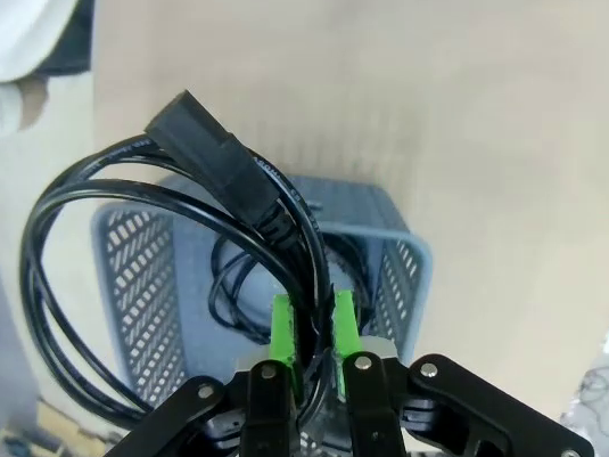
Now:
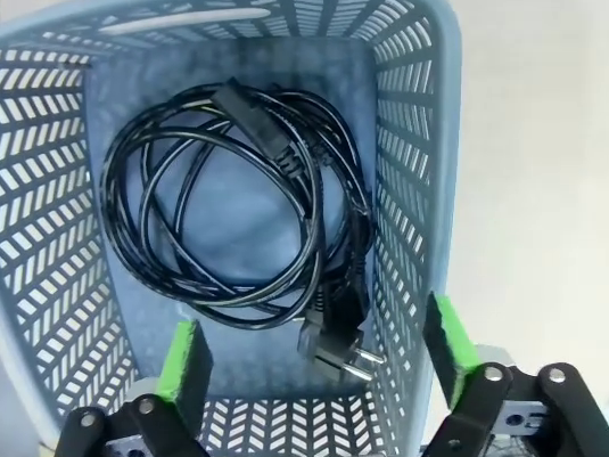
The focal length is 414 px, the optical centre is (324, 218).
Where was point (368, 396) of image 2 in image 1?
hidden
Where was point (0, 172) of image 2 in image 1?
[124, 272]
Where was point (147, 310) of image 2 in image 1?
[202, 341]
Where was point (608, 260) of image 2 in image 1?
[546, 344]
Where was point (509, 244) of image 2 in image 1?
[468, 328]
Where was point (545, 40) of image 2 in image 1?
[523, 193]
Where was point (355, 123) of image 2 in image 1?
[370, 244]
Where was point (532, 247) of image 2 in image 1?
[485, 331]
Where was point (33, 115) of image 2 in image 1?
[142, 223]
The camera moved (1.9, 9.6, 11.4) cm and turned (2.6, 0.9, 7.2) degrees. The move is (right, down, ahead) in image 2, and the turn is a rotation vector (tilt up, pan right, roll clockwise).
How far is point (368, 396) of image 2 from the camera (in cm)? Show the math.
Match in image 1: hidden, so can't triangulate
Depth ≈ 33.1 cm
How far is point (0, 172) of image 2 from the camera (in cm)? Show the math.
Match in image 1: (124, 272)
Lens distortion: too large to triangulate
Depth ≈ 16.7 cm
